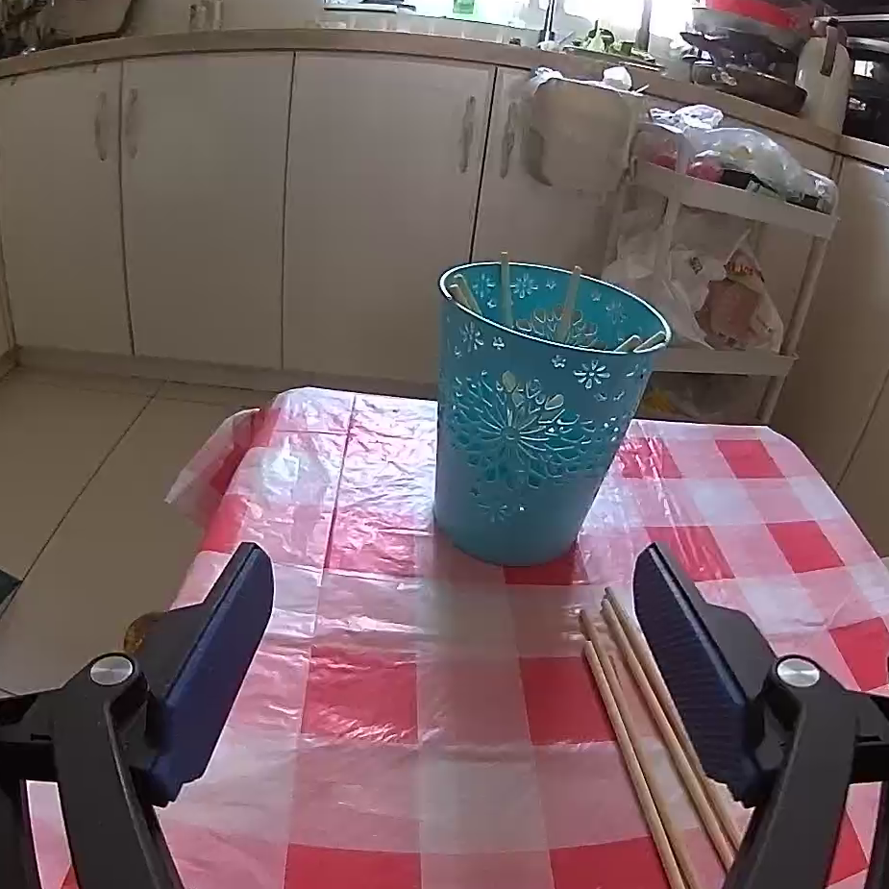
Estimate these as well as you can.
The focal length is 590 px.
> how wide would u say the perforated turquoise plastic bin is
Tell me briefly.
About 0.108 m, judging by the image.
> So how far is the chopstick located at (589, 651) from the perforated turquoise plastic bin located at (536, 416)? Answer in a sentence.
It's about 0.136 m.
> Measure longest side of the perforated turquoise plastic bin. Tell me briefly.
Roughly 0.190 m.
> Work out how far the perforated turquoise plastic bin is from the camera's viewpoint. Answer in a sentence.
The depth is 0.299 m.
